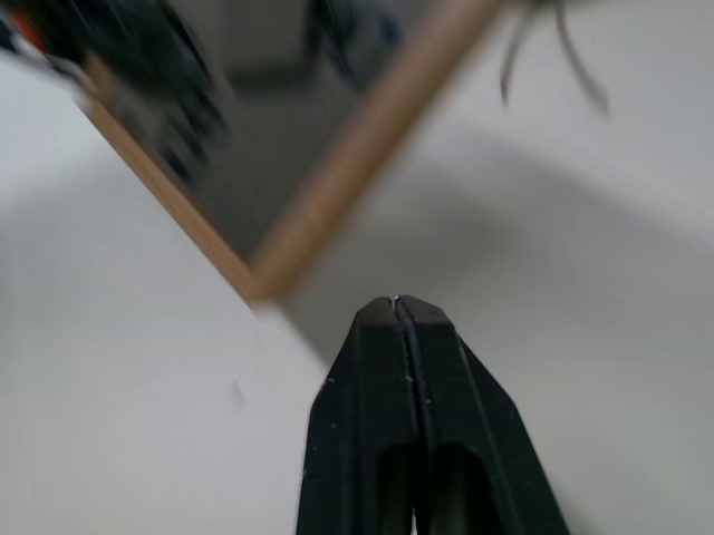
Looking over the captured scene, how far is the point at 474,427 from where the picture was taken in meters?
0.06

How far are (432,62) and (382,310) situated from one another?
0.08 metres

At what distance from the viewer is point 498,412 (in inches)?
2.52

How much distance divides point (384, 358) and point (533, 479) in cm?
2.6

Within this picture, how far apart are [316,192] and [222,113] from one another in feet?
0.17

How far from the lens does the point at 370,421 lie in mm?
61

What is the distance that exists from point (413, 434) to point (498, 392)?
16 mm

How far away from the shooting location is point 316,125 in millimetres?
137

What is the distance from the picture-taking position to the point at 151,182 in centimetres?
18.4

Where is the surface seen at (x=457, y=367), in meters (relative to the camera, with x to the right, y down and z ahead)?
(0.017, 0.016, 0.069)

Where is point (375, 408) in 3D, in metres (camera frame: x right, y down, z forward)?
(0.003, 0.020, 0.062)

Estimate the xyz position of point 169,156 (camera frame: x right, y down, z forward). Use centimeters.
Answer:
(-7.2, -4.4, 17.4)

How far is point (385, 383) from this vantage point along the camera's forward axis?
0.216 feet

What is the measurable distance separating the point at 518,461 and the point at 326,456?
0.084ft

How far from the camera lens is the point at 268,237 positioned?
0.15 meters

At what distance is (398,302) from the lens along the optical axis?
8.9 centimetres

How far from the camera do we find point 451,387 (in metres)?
0.07
